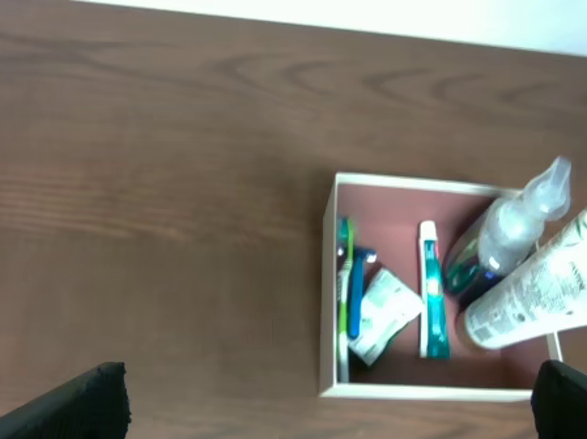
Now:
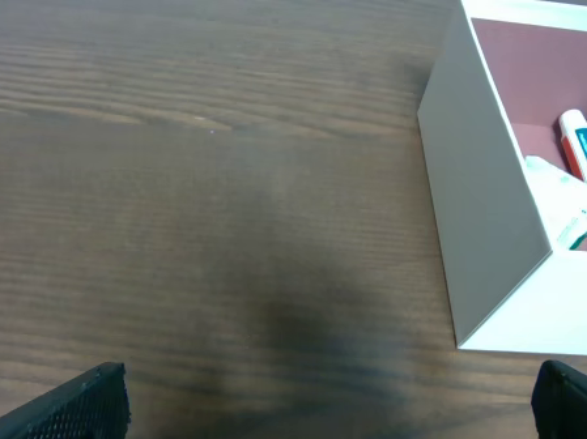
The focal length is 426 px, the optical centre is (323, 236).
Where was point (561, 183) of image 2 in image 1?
[394, 294]
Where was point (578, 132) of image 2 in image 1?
[425, 242]
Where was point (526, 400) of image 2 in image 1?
[355, 426]
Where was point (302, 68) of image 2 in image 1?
[245, 178]
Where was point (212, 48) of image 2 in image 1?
[180, 161]
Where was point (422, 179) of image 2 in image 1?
[318, 277]
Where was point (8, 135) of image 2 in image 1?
[48, 251]
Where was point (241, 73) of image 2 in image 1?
[201, 186]
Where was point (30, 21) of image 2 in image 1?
[46, 139]
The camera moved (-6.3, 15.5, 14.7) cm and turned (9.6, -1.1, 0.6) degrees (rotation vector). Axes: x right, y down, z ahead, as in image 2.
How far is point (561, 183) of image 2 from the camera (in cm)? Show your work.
Match in image 1: (394, 294)
Lens distortion: small
Without the rotation = (394, 294) rotated by (-9.6, 1.1, -0.6) degrees = (406, 369)
Shift in y = 369 - 183 = 186 px
Pixels from centre = 369 - 236 = 133 px
Depth = (focal length * move down - pixels from centre * move ahead) / shift = (426 * 15.5 - 133 * 14.7) / 186 = (6603 - 1955.1) / 186 = 4647.9 / 186 = 25.0 cm
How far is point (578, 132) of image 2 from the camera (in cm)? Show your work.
Match in image 1: (425, 242)
Lens distortion: small
Without the rotation = (425, 242) rotated by (-9.6, 1.1, -0.6) degrees = (436, 313)
Shift in y = 313 - 132 = 181 px
Pixels from centre = 313 - 236 = 77 px
Depth = (focal length * move down - pixels from centre * move ahead) / shift = (426 * 15.5 - 77 * 14.7) / 181 = (6603 - 1131.9) / 181 = 5471.1 / 181 = 30.2 cm
